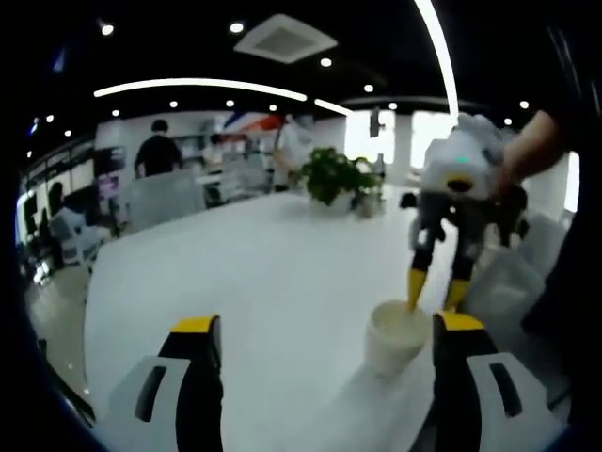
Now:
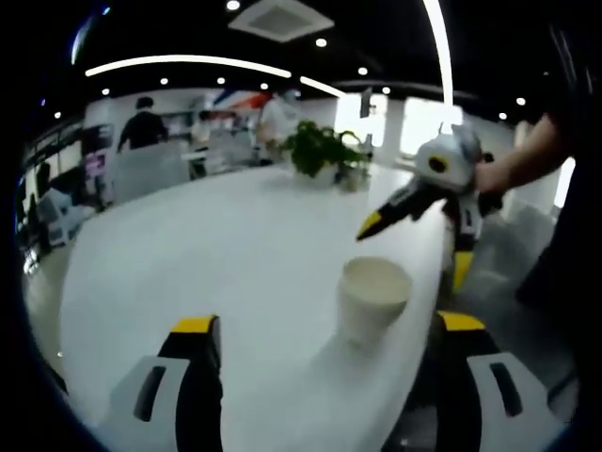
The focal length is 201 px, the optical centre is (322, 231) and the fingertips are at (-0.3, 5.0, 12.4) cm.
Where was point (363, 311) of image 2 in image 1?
[389, 349]
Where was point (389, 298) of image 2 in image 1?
[411, 337]
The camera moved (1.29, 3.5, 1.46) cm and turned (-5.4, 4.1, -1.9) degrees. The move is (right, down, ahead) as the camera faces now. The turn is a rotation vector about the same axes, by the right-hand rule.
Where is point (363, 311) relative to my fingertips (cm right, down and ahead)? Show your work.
Same point in image 1: (389, 349)
Lens distortion: too large to triangulate
Depth by eye: about 16.2 cm
Right of the camera: about 3.6 cm
Down from the camera: about 6.9 cm
Offset = (right, down, depth) - fingertips = (3.6, 6.9, 16.2) - (-0.3, 5.0, 12.4) = (3.9, 1.9, 3.8) cm
Between the fingers? no
